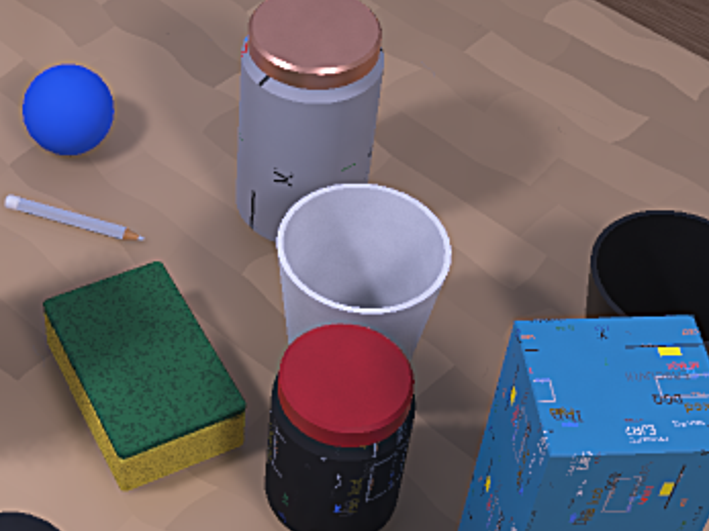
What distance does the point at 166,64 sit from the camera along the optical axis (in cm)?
93.4

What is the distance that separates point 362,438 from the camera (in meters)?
0.640

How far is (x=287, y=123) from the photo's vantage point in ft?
2.482

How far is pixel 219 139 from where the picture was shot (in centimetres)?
89.0

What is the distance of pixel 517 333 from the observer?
55.6 centimetres

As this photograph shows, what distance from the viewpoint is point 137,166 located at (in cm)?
86.9

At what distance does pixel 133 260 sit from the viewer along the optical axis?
818mm

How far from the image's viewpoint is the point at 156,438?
2.286 feet

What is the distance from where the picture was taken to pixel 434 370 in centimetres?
78.7
